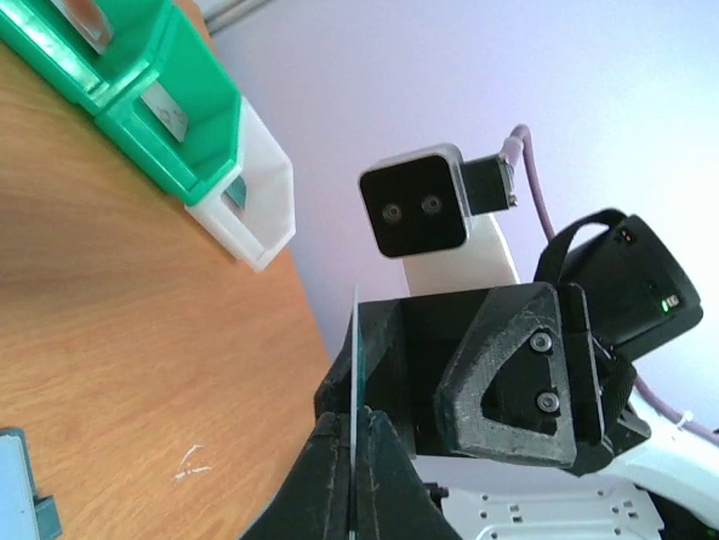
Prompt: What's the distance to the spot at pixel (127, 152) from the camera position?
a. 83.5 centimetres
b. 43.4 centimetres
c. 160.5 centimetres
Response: b. 43.4 centimetres

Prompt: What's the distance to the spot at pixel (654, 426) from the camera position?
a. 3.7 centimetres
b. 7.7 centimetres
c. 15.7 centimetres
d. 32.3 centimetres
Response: d. 32.3 centimetres

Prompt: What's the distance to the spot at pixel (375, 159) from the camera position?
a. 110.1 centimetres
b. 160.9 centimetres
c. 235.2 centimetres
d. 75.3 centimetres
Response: d. 75.3 centimetres

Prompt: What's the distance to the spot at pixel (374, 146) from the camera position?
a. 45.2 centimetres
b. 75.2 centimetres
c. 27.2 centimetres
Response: b. 75.2 centimetres

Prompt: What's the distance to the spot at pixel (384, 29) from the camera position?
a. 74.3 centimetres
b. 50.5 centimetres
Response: a. 74.3 centimetres

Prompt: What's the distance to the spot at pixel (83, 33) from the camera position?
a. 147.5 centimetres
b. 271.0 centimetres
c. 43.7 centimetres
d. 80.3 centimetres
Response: c. 43.7 centimetres

